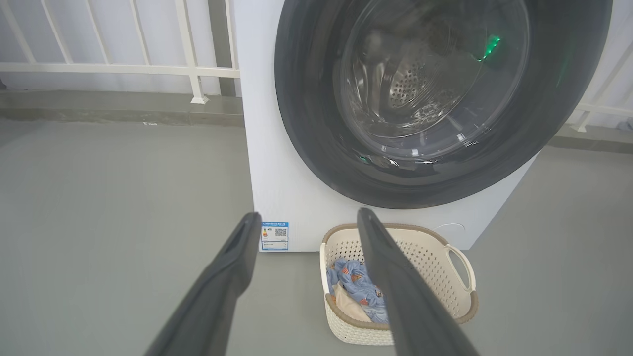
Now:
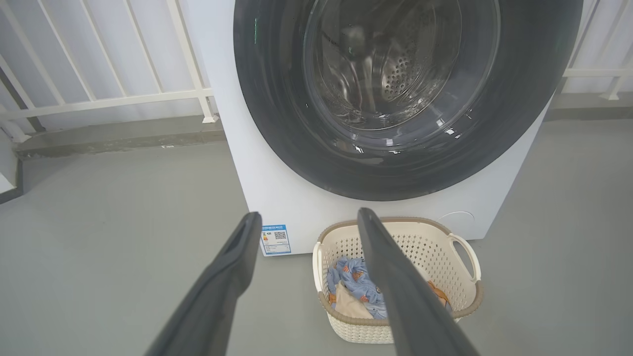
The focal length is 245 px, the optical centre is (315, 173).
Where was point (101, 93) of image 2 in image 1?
[79, 56]
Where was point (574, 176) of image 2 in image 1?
[546, 198]
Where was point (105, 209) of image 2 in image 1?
[77, 186]
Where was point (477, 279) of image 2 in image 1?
[472, 289]
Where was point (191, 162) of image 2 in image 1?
[176, 143]
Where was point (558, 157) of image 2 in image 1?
[532, 179]
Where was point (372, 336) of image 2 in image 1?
[371, 338]
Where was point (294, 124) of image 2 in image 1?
[322, 124]
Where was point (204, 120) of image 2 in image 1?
[193, 101]
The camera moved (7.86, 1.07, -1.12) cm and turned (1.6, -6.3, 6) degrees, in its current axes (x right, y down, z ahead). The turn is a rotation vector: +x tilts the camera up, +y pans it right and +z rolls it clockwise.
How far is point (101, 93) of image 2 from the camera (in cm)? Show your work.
Same point in image 1: (79, 56)
Lens distortion: too large to triangulate
Depth by eye: about 113.1 cm
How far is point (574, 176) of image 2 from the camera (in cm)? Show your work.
Same point in image 1: (546, 198)
Lens distortion: too large to triangulate
Depth by eye: about 81.5 cm
